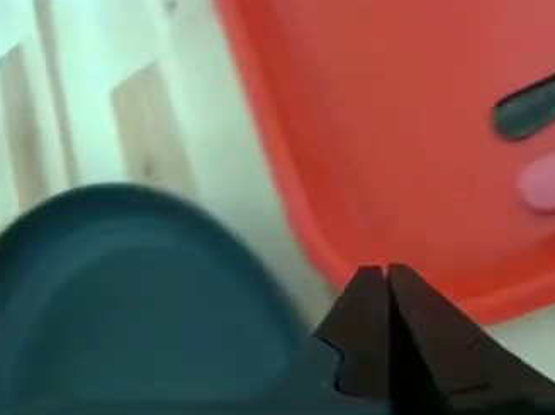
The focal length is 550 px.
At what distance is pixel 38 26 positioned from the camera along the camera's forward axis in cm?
36.2

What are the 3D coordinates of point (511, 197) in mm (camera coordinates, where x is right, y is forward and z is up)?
(87, 198, 4)

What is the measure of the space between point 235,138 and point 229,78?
3.2 centimetres

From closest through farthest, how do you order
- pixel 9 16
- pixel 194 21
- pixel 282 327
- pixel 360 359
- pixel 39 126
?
pixel 360 359 < pixel 282 327 < pixel 194 21 < pixel 39 126 < pixel 9 16

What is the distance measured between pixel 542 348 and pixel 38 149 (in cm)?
29.7

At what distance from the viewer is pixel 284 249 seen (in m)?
0.246

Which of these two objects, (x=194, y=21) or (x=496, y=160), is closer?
(x=496, y=160)

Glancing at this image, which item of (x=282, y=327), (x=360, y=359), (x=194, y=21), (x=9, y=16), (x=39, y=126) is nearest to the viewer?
(x=360, y=359)

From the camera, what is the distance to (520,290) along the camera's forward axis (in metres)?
0.173

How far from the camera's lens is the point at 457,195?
0.682 feet

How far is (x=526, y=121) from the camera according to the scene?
7.77 inches

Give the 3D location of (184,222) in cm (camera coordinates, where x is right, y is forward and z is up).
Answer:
(-4.2, 25.5, -0.7)

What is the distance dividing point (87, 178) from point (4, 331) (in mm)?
95

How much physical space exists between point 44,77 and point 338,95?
20.5 cm

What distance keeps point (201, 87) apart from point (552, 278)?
0.628 ft

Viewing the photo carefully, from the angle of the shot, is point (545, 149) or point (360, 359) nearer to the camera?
point (360, 359)

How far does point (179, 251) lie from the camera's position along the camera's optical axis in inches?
10.55

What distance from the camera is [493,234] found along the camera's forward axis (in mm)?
198

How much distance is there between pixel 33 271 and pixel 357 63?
204 mm

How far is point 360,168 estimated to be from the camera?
0.231m

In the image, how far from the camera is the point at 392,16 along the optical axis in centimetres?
23.4

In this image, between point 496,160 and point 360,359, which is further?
point 496,160

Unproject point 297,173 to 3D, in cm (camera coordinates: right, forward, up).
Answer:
(0.9, 22.0, 1.4)
